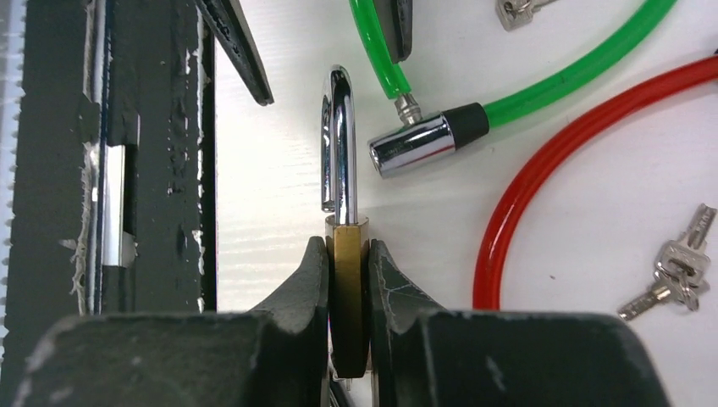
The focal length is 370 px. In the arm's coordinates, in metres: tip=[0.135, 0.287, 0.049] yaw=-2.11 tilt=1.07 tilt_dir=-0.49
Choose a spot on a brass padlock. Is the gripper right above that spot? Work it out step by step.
Brass padlock: pixel (347, 225)
Where the gripper would land: (360, 251)
Error right in the picture: about 0.001 m
Error up in the picture: about 0.005 m
Picture right, in the arm's axes = (cos(yaw), sin(yaw)) = (cos(-2.11), sin(-2.11)) = (-0.513, -0.858)
Picture up, in the arm's axes = (-sin(yaw), cos(yaw)) = (0.858, -0.513)
Move = error right * picture right + error up * picture up = 0.001 * (-0.513, -0.858) + 0.005 * (0.858, -0.513) = (0.004, -0.003) m
New position = tip + move = (0.135, 0.287) + (0.004, -0.003) = (0.139, 0.284) m
Length of the move = sqrt(0.004^2 + (-0.003)^2) = 0.005 m
Lined up (within 0.02 m)? 0.005 < 0.02, so yes
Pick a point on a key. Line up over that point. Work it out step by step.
Key: pixel (682, 262)
Where the gripper would land: (360, 251)
Error right in the picture: about 0.151 m
Error up in the picture: about -0.007 m
Picture right, in the arm's axes = (cos(yaw), sin(yaw)) = (cos(-2.11), sin(-2.11)) = (-0.513, -0.858)
Picture up, in the arm's axes = (-sin(yaw), cos(yaw)) = (0.858, -0.513)
Move = error right * picture right + error up * picture up = 0.151 * (-0.513, -0.858) + (-0.007) * (0.858, -0.513) = (-0.083, -0.126) m
New position = tip + move = (0.135, 0.287) + (-0.083, -0.126) = (0.052, 0.161) m
Length of the move = sqrt((-0.083)^2 + (-0.126)^2) = 0.151 m
Lined up to begin with (within 0.02 m)? 0.151 >= 0.02, so no
